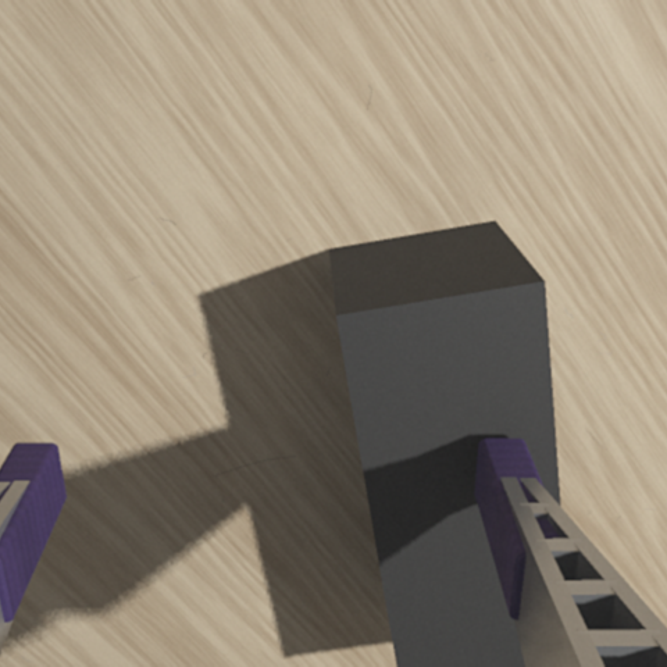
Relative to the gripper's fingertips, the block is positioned 31 mm right, 11 mm up and 3 mm forward.
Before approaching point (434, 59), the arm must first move 34 mm right and 71 mm up.
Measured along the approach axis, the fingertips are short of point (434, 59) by 48 mm.
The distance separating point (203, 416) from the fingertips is 49 mm.
